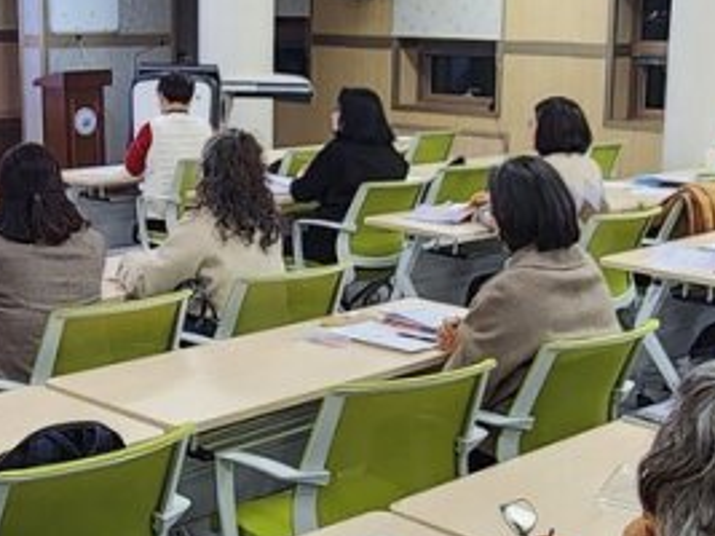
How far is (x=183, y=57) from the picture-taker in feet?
44.1

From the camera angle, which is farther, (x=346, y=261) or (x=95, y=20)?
(x=95, y=20)

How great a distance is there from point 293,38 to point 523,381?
10.1 m

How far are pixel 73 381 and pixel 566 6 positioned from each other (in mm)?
8449

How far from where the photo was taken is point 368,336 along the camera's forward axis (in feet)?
12.8

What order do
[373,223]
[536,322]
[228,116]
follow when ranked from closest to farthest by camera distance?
1. [536,322]
2. [373,223]
3. [228,116]

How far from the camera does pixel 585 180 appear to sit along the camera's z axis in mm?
6248

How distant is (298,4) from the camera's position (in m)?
13.1

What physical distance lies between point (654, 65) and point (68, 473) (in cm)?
939

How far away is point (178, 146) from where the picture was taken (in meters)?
7.18

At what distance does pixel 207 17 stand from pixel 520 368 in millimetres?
8069

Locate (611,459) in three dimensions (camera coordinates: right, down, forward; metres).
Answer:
(0.54, 0.41, 2.89)

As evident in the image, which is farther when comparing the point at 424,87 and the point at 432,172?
the point at 424,87

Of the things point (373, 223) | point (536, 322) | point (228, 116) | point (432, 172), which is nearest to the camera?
point (536, 322)

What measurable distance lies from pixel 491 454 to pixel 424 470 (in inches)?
31.1

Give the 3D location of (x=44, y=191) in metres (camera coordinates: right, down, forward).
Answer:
(-0.93, -0.23, 3.96)

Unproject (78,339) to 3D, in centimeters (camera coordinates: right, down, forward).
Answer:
(-77, 20, 371)

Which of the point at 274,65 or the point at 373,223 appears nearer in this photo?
the point at 373,223

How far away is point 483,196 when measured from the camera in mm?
6322

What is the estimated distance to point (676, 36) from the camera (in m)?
8.63

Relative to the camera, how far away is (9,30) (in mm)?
12954

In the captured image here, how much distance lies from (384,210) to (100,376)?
135 inches

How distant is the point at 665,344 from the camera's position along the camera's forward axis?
246 inches
